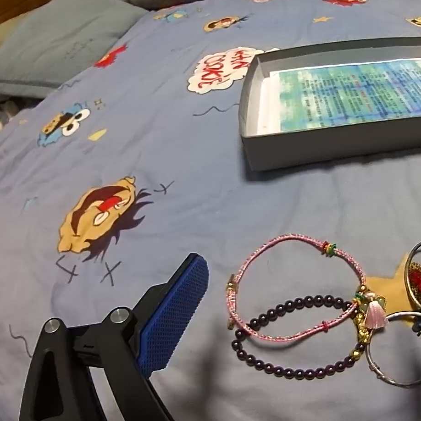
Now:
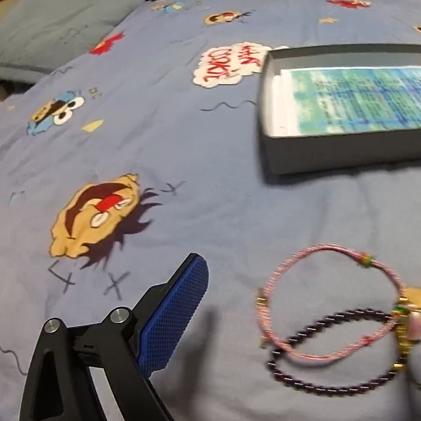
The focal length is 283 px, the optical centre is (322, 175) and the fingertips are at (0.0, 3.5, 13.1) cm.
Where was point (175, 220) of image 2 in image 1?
[165, 216]
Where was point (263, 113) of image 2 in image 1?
[244, 115]
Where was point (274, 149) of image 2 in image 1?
[252, 148]
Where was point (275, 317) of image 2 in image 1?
[242, 301]
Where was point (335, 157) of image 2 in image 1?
[312, 151]
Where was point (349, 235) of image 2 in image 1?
[318, 226]
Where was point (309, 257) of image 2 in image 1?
[275, 246]
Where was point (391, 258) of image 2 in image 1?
[357, 248]
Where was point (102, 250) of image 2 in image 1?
[101, 244]
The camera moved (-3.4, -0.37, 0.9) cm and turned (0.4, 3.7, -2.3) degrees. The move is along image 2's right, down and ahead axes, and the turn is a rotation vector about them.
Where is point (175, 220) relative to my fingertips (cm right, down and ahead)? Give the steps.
In image 1: (165, 216)
Lens distortion: too large to triangulate
Depth ~ 17.7 cm
Right of the camera ~ -10.2 cm
Down from the camera ~ 3.1 cm
From the fingertips = (right, down, depth) - fingertips = (-10.2, 3.1, 17.7) - (0.0, 3.5, 13.1) = (-10.2, -0.4, 4.6) cm
If I closed now, would that point be between the fingertips? no
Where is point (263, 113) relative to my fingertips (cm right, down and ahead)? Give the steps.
In image 1: (244, 115)
Lens distortion: small
With the camera's turn undone = (244, 115) rotated by (-0.4, -3.7, 2.3) degrees = (227, 112)
Disparity in x = 227 - 263 = -36 px
Pixels from centre = 227 - 322 = -95 px
Depth = (focal length * move right - pixels from centre * move ahead) / disparity = (283 * (-3.4) - (-95) * 0.9) / (-36) = (-962.2 - (-85.5)) / (-36) = -876.7 / (-36) = 24.4 cm
Right of the camera ~ -5.2 cm
Down from the camera ~ -5.5 cm
From the fingertips = (right, down, depth) - fingertips = (-5.2, -5.5, 24.4) - (0.0, 3.5, 13.1) = (-5.2, -9.0, 11.3) cm
If I closed now, would that point be between the fingertips? no
